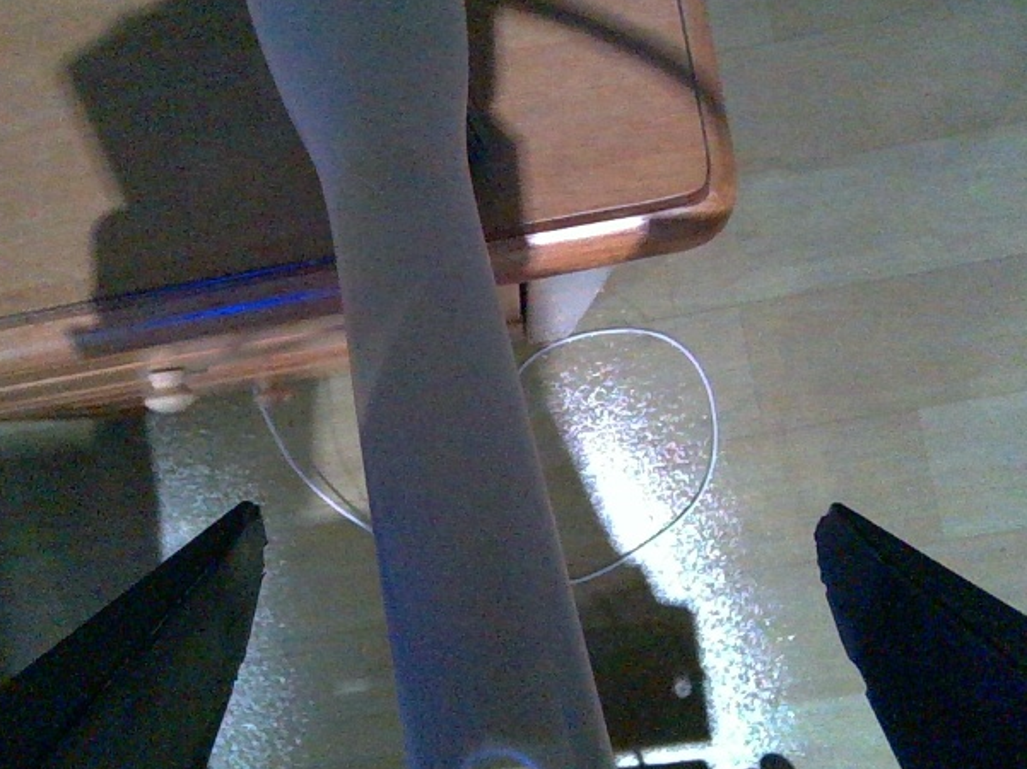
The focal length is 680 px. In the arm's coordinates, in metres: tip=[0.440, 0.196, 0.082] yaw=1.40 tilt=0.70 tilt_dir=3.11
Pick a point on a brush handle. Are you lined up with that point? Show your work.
Brush handle: at (431, 388)
Where the gripper would land if lowered vertically: (534, 530)
Error right in the picture ≈ -0.013 m
Error up in the picture ≈ 0.019 m
Picture right, in the arm's axes = (cos(yaw), sin(yaw)) = (cos(1.40), sin(1.40)) = (0.170, 0.985)
Picture up, in the arm's axes = (-sin(yaw), cos(yaw)) = (-0.985, 0.170)
Move = error right × picture right + error up × picture up = -0.013 × (0.170, 0.985) + 0.019 × (-0.985, 0.170) = (-0.021, -0.010) m
New position = tip + move = (0.440, 0.196) + (-0.021, -0.010) = (0.419, 0.186) m
Distance to move = √((-0.021)² + (-0.010)²) = 0.023 m
Lined up (within 0.02 m)? 0.023 ≥ 0.02, so no
